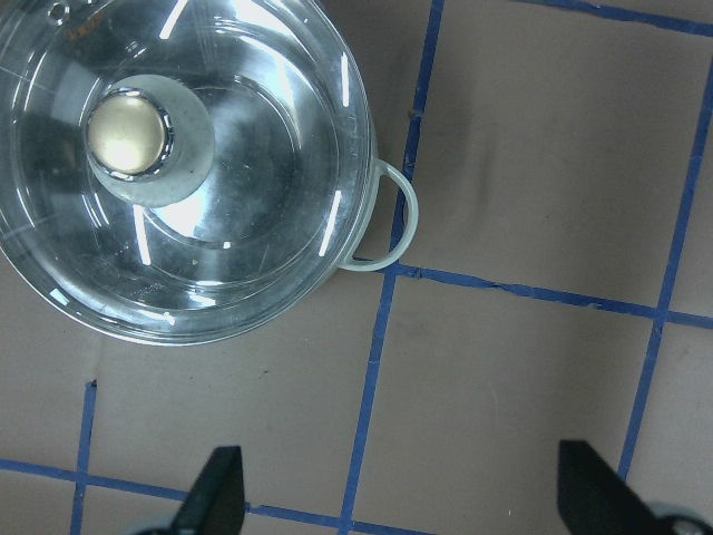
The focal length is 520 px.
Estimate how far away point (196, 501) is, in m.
0.117
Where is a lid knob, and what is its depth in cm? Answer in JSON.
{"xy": [127, 136], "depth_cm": 24.5}
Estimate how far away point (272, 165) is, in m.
0.404
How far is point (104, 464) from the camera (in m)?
0.471
